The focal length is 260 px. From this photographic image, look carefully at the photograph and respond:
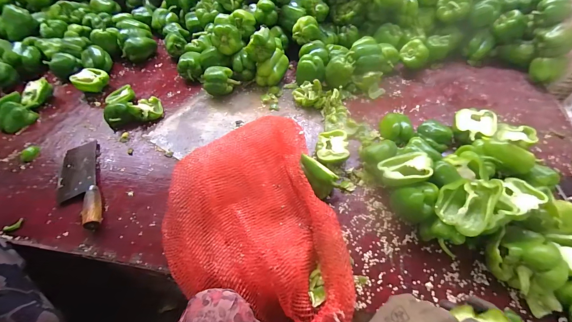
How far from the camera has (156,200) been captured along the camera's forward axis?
1.907 ft

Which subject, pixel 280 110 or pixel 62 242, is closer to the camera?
pixel 62 242

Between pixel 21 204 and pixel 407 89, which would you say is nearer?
pixel 21 204

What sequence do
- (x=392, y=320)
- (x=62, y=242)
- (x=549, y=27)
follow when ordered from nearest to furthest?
(x=392, y=320) → (x=62, y=242) → (x=549, y=27)

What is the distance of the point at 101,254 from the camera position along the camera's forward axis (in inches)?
20.05

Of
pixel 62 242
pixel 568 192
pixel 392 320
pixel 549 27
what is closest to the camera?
pixel 392 320

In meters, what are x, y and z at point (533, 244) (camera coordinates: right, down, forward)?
(0.433, 0.146, 0.460)

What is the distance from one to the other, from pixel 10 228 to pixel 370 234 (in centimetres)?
74.3

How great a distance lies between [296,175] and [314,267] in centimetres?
18.0

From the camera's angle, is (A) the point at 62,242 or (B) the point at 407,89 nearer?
(A) the point at 62,242

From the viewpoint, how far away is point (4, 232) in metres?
0.542

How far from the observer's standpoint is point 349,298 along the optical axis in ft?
1.479

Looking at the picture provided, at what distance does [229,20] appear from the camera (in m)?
0.856

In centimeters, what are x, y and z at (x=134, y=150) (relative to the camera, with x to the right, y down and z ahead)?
(-38.1, -2.7, 66.3)

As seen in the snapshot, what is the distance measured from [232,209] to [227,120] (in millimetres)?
286

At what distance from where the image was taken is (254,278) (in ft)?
1.523

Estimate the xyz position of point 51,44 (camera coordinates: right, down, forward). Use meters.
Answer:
(-0.752, -0.372, 0.845)

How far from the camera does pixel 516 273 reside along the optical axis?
46.5 centimetres

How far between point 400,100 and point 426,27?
33.8 centimetres

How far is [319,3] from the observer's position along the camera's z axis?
2.806 ft

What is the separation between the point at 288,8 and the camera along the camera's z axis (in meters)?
0.855

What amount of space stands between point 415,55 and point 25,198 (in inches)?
44.55

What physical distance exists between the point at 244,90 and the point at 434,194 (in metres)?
0.590
